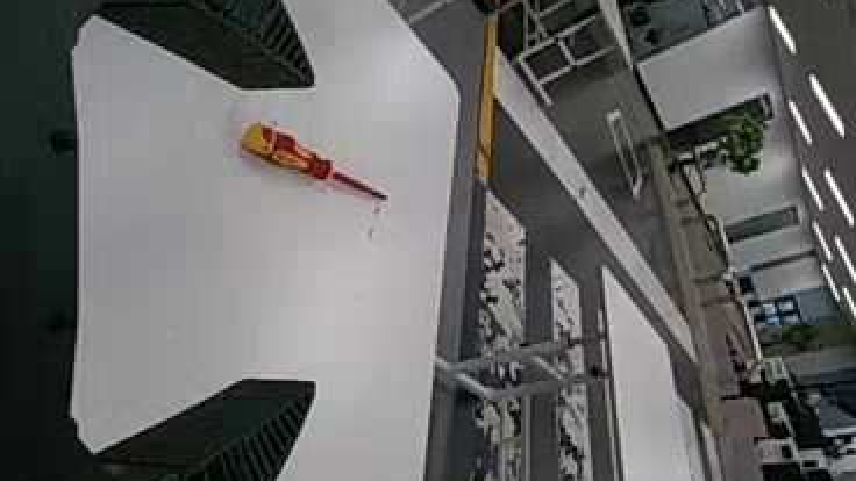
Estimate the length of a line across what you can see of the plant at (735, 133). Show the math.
True size: about 84.7 cm
Opposite edges: (728, 166), (740, 114)
Apparent size = sqrt((740 - 728)^2 + (166 - 114)^2) = 53 px
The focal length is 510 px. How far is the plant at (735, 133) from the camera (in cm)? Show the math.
Depth = focal length * true size / apparent size = 510 * 84.7 / 53 = 815.0 cm
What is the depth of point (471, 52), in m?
3.140
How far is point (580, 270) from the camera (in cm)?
348.1
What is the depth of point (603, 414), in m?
3.085
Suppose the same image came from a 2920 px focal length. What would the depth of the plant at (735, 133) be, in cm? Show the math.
Depth = focal length * true size / apparent size = 2920 * 84.7 / 53 = 4666.5 cm
